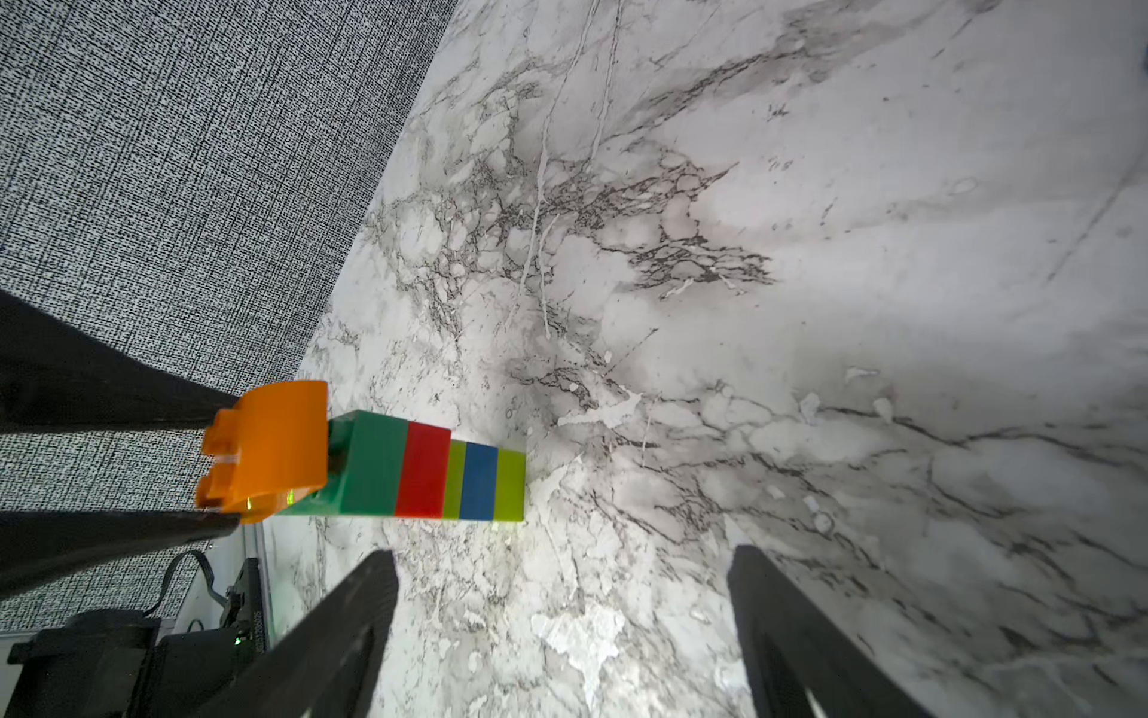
Planning a pinch grasp: is the orange brick at (267, 450) narrower than the 70mm finger gap? Answer yes or no.
Yes.
Tell me if the layers at (429, 469) is wider than 40mm. Answer yes or no.
No.
checking depth order, the layers at (429, 469) or the orange brick at (267, 450) nearer the camera?
The orange brick.
